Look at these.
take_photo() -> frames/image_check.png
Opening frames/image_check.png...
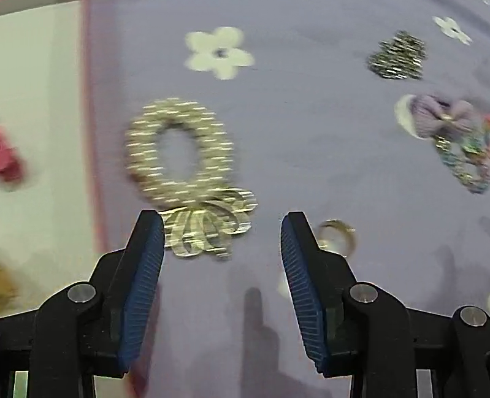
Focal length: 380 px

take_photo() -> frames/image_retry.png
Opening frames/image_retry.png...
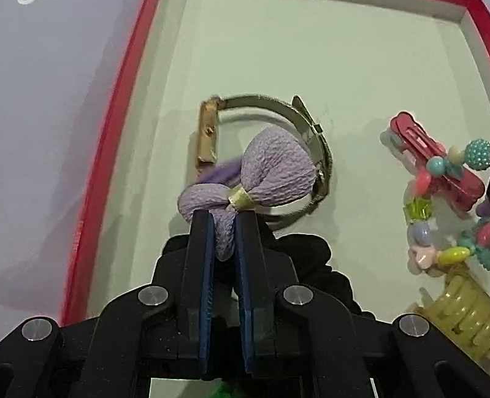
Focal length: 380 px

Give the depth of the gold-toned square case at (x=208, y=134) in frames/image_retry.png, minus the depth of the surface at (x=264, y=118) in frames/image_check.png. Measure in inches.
-2.9 inches
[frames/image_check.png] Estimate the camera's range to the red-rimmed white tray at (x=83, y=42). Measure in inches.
7.9 inches
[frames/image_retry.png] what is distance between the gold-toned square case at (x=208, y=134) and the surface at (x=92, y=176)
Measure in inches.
1.9 inches
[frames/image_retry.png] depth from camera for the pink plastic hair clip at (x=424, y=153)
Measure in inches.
6.5 inches
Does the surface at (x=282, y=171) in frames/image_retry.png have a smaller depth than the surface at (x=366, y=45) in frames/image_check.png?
yes
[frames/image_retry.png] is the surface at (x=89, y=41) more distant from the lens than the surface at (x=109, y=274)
yes
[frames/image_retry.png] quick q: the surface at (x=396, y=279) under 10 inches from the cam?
yes
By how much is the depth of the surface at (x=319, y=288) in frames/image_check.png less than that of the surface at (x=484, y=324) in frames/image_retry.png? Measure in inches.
1.2 inches
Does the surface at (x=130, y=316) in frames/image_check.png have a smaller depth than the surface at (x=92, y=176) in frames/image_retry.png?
yes
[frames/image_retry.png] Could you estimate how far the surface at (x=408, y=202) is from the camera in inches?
6.6 inches
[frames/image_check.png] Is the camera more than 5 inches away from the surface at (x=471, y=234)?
yes
